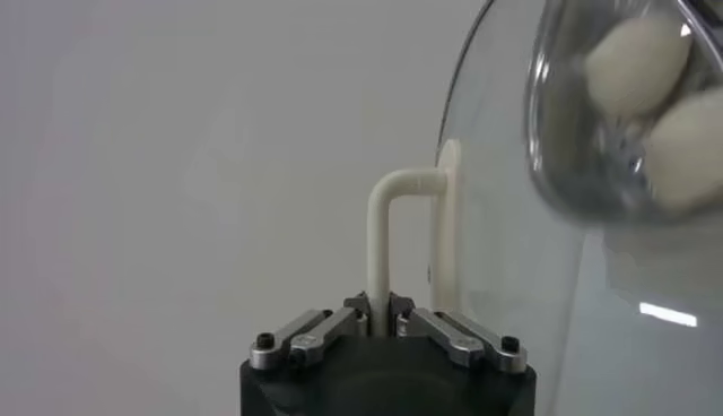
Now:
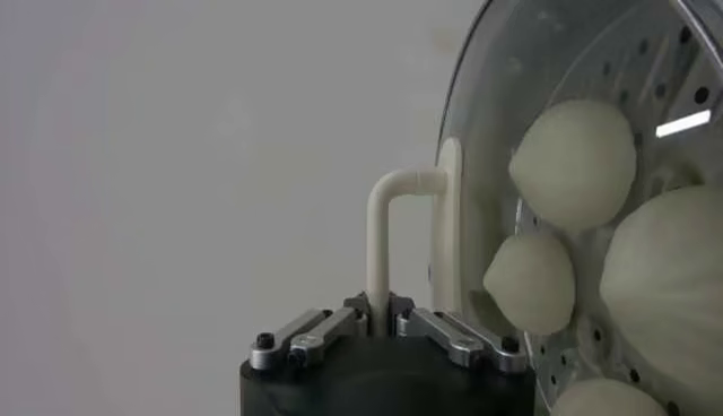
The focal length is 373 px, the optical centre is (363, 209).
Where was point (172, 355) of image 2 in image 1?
[238, 160]
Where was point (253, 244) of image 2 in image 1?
[328, 73]
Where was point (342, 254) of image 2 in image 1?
[411, 100]
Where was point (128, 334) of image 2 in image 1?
[200, 133]
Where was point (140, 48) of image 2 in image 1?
out of view
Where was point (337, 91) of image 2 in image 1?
out of view
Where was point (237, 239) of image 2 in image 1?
[314, 65]
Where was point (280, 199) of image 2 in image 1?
[361, 35]
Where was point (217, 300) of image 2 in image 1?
[287, 118]
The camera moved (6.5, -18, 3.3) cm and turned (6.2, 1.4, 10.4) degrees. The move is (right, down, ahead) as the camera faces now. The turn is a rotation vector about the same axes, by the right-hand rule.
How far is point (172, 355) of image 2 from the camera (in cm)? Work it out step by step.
In image 1: (238, 160)
Lens distortion: small
Corrected for the turn = (238, 160) rotated by (-6.2, -1.4, -10.4) degrees = (225, 224)
Disparity in y = 224 − 355 = -131 px
Pixels from centre = 224 − 209 = 15 px
Depth = (focal length × move down − pixels from centre × move ahead) ÷ disparity = (373 × (-18) − 15 × 3.3) ÷ (-131) = (-6714 − 49.5) ÷ (-131) = -6763.5 ÷ (-131) = 51.6 cm
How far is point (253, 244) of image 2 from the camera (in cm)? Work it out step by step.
In image 1: (328, 73)
Lens distortion: small
Corrected for the turn = (328, 73) rotated by (-6.2, -1.4, -10.4) degrees = (300, 126)
Disparity in y = 126 − 244 = -118 px
Pixels from centre = 126 − 209 = -83 px
Depth = (focal length × move down − pixels from centre × move ahead) ÷ disparity = (373 × (-18) − (-83) × 3.3) ÷ (-118) = (-6714 − (-273.9)) ÷ (-118) = -6440.1 ÷ (-118) = 54.6 cm
